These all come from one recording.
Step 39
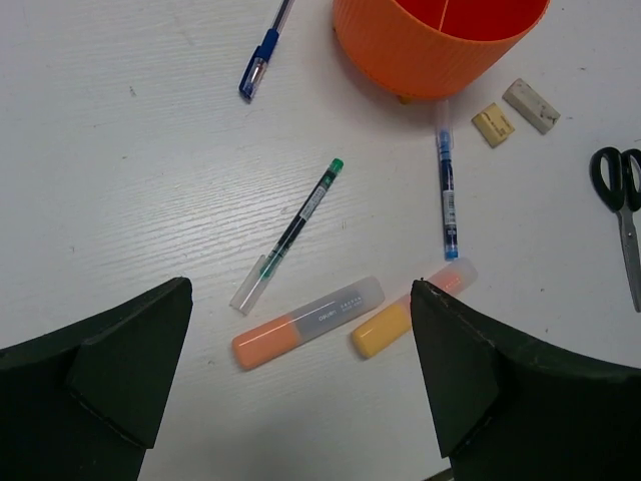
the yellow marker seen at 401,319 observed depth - 295 millimeters
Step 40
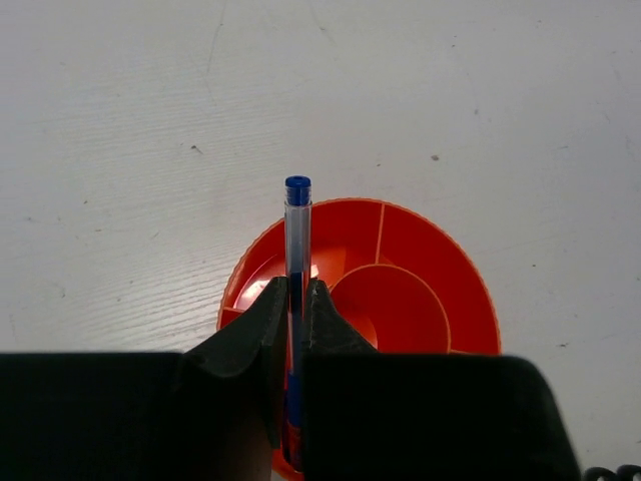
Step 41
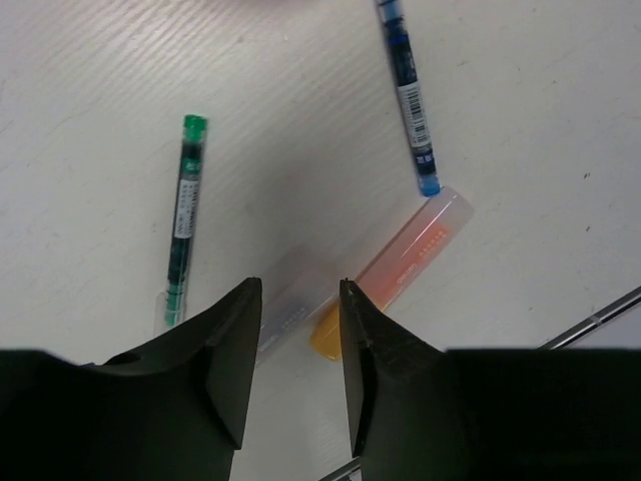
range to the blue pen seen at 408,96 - 181 millimeters
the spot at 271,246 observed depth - 211 millimeters
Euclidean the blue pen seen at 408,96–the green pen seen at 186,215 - 120 millimeters
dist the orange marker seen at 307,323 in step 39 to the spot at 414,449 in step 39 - 127 millimeters
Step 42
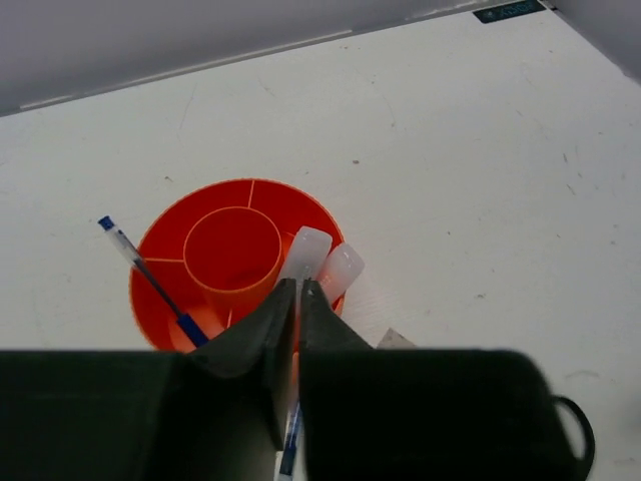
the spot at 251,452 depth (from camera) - 65 millimeters
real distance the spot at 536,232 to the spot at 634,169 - 151 millimeters
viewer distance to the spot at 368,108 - 474 millimeters
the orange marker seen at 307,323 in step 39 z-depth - 284 millimeters
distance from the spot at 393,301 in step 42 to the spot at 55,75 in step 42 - 505 millimeters
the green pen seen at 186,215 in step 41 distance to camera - 191 millimeters
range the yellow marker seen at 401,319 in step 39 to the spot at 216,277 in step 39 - 140 millimeters
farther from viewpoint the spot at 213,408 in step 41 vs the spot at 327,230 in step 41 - The spot at 327,230 in step 41
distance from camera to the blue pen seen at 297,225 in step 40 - 136 millimeters
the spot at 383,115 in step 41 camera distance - 190 millimeters
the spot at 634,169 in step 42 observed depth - 424 millimeters
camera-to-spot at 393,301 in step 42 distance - 354 millimeters
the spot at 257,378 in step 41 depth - 249 millimeters
